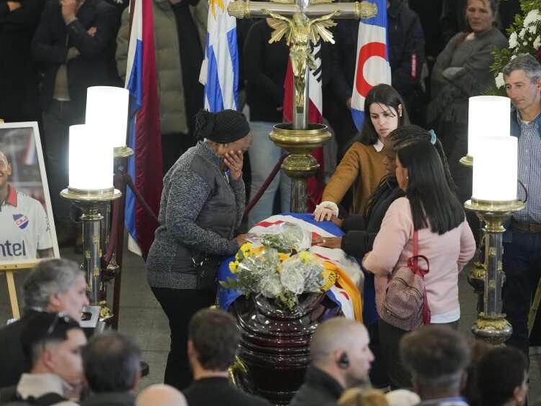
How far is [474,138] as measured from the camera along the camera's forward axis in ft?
43.7

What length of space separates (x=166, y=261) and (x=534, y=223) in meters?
2.28

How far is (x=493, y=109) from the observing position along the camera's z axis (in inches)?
534

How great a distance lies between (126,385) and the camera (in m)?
9.82

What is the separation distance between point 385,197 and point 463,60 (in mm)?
6049

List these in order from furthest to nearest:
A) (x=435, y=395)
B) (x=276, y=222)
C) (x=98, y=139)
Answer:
(x=276, y=222) → (x=98, y=139) → (x=435, y=395)

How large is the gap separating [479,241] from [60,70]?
3.60 m

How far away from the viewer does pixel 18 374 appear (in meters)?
10.9

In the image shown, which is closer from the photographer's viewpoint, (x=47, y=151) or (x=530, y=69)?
(x=530, y=69)

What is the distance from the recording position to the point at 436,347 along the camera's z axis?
9934 millimetres

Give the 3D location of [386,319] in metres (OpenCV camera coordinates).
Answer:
(0.59, 0.59, 13.57)

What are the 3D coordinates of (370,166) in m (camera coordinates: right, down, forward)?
(0.58, -0.21, 15.59)

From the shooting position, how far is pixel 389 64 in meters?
19.3

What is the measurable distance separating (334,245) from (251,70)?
6003 millimetres

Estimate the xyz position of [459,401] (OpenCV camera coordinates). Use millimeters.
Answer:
(694, 729, 9871)

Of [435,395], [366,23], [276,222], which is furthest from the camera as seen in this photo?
[366,23]

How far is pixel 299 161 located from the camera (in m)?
15.6

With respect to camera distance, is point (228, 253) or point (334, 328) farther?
point (228, 253)

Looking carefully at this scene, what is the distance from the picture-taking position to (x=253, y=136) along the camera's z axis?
20.8 metres

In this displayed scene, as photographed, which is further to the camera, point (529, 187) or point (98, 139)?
point (529, 187)

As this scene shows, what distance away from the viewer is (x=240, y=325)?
13.8 metres

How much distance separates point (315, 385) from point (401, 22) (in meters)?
11.0

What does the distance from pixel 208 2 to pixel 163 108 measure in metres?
1.12
